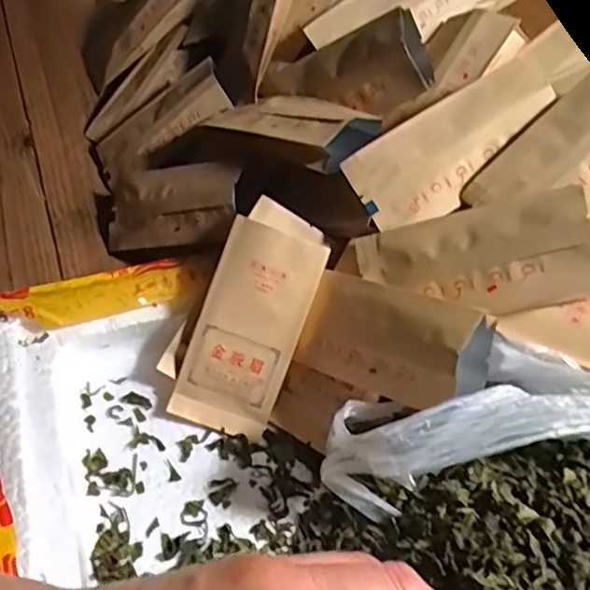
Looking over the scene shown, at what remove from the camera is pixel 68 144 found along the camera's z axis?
46.8 centimetres

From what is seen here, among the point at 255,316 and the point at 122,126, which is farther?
the point at 122,126

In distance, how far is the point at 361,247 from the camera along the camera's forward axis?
32.1 cm

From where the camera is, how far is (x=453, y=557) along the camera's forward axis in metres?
0.251

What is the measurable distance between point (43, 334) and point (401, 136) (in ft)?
0.705

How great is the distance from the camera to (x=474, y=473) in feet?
0.911

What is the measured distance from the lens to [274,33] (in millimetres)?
398

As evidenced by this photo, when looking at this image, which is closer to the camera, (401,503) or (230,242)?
(401,503)

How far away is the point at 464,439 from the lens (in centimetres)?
24.3

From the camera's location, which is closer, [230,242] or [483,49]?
[230,242]

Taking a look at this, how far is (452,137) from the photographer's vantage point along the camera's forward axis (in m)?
0.312

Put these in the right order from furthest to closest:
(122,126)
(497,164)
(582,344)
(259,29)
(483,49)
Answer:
1. (122,126)
2. (259,29)
3. (483,49)
4. (497,164)
5. (582,344)

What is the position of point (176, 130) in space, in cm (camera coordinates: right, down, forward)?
(-8.2, -11.5, 41.9)

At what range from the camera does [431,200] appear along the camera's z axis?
1.024ft

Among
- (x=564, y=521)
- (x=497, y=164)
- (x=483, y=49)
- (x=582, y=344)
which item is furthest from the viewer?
(x=483, y=49)

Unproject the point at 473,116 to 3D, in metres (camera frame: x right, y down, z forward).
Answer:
(0.093, -0.093, 0.313)

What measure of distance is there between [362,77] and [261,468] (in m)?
0.230

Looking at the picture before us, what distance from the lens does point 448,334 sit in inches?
10.12

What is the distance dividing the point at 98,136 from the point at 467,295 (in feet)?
1.031

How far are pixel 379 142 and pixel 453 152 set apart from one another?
0.125 ft

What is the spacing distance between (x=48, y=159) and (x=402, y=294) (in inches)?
12.08

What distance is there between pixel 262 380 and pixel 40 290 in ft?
0.418

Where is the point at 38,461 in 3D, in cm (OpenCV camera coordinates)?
(-12.0, 7.8, 28.3)
